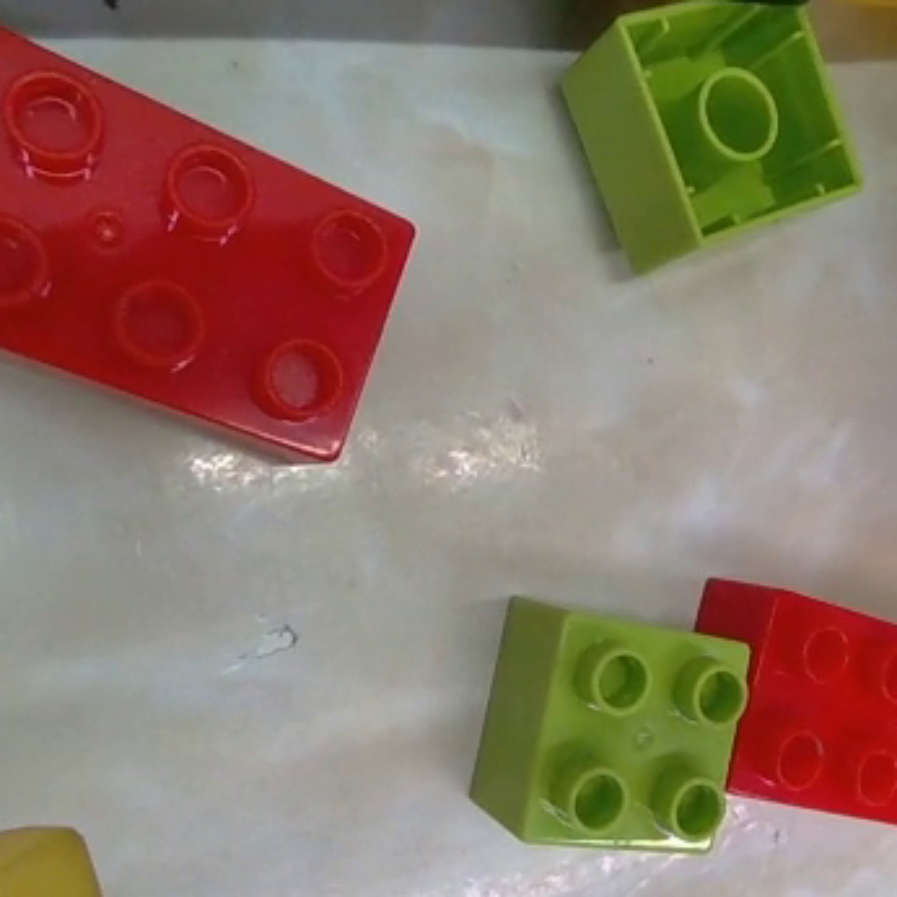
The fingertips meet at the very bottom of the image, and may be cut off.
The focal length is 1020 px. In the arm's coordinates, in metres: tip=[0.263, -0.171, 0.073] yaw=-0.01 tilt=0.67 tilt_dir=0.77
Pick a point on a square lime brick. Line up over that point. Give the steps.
Square lime brick: at (610, 714)
Where the gripper would land: (398, 754)
Gap right in the image ≈ 0.021 m
Gap up in the image ≈ 0.007 m
Image right, in the arm's axes = (cos(yaw), sin(yaw)) = (cos(-0.01), sin(-0.01)) = (1.000, -0.010)
Image up, in the arm's axes = (-sin(yaw), cos(yaw)) = (0.010, 1.000)
Move = gap right × image right + gap up × image up = 0.021 × (1.000, -0.010) + 0.007 × (0.010, 1.000) = (0.021, 0.007) m
Goal = tip + move = (0.263, -0.171) + (0.021, 0.007) = (0.284, -0.164) m
Distance to move = √(0.021² + 0.007²) = 0.022 m
Lined up to begin with (within 0.02 m)? 0.022 ≥ 0.02, so no
